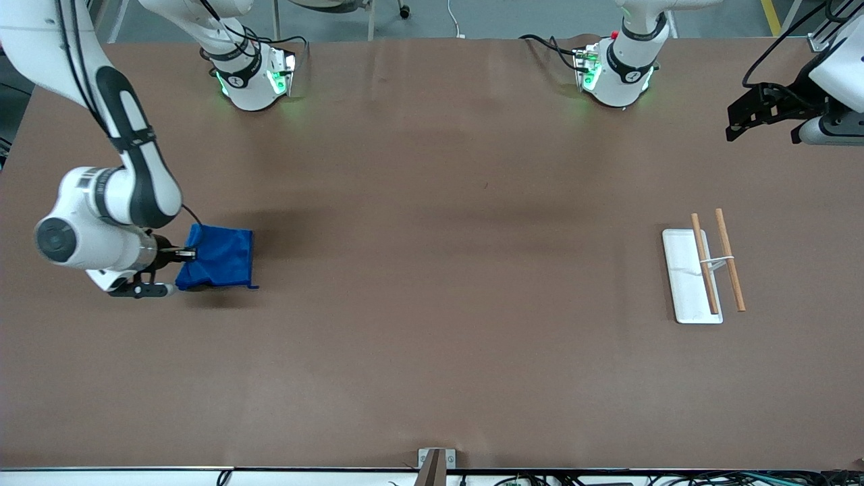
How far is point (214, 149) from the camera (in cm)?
126.4
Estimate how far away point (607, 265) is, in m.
1.11
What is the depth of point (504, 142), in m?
1.25
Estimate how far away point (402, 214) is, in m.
1.18
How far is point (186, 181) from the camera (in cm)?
122.6
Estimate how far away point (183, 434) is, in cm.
99.5
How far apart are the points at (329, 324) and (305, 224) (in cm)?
28.1
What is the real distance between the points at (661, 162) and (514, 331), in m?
0.64
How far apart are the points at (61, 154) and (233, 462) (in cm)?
100.8
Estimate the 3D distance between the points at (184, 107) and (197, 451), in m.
0.96
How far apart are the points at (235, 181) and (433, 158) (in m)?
0.56
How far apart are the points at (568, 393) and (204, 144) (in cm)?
118.6
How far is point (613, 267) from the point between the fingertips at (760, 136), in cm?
51.8
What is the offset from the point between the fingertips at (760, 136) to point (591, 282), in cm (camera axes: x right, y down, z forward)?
-7.8, 25.4, 46.1
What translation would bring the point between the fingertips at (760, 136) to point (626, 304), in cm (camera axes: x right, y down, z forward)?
0.0, 30.7, 44.3
